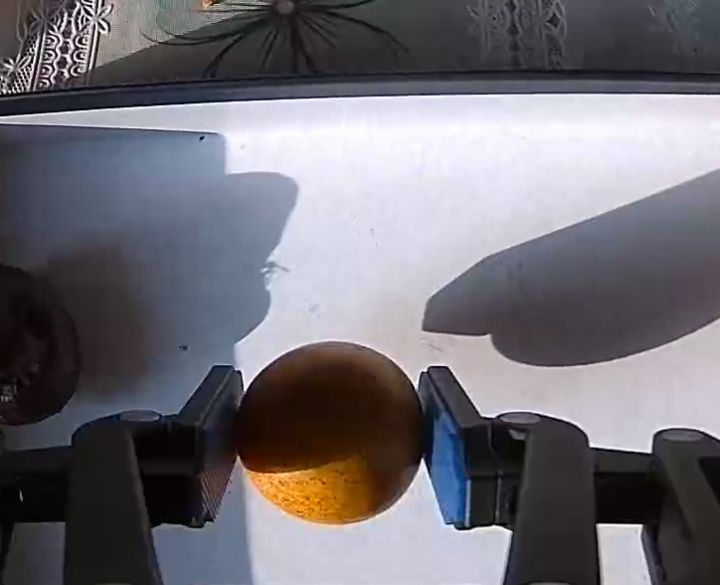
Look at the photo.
Prompt: Hey, which is nearer the camera, the spot at pixel 39,422 or the spot at pixel 137,103?
Response: the spot at pixel 137,103

Prompt: depth from camera for the spot at pixel 197,267
Response: around 19.1 cm

Prompt: Estimate the real-world distance between the spot at pixel 137,103 and the spot at pixel 39,422.
Response: around 9.3 cm

Prompt: Which object has the greater depth, the spot at pixel 546,554 or the spot at pixel 334,273?
Response: the spot at pixel 334,273

Prompt: What's the camera depth reading for the spot at pixel 700,46?
Response: around 20.0 cm

Prompt: Could you estimate how far the spot at pixel 246,43 is from the camera?
Response: around 20.4 cm

Prompt: how far away is the spot at pixel 700,46 from the spot at pixel 334,273
Response: around 13.0 cm

